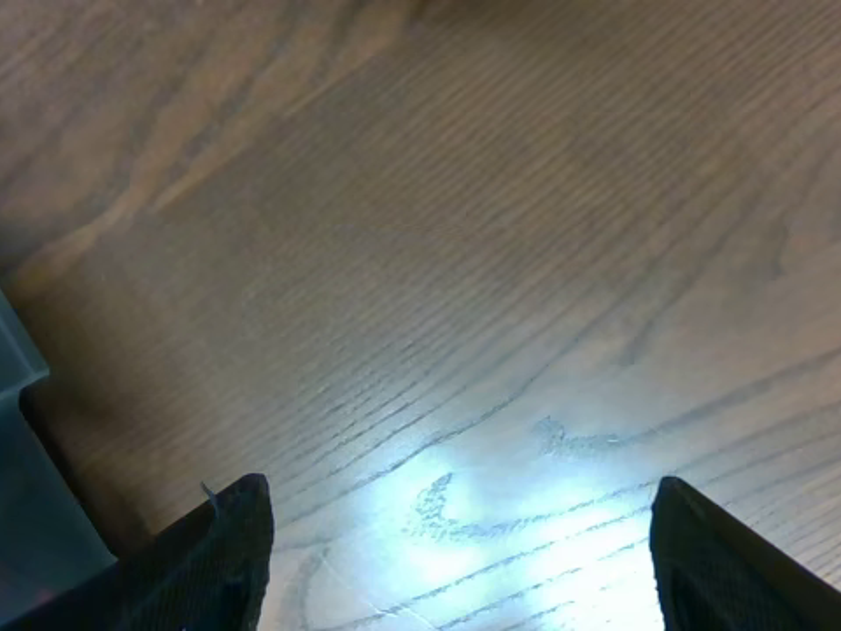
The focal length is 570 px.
<question>how far left or right do the fingers have to go to be in line with the container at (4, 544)
(Unit: centimetres) A rough figure will do. Format: JSON Positive means right.</question>
<answer>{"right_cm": -20}</answer>
<question>Is the container beyond where the jaws end up after a 8 cm advance along their pointing direction? Format: JSON</question>
<answer>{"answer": true}</answer>
<question>In the camera on the hand, the container is how much up or down from the gripper center line (centimetres)? A rough figure will do. Format: JSON Positive means down.</question>
<answer>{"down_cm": 12}</answer>
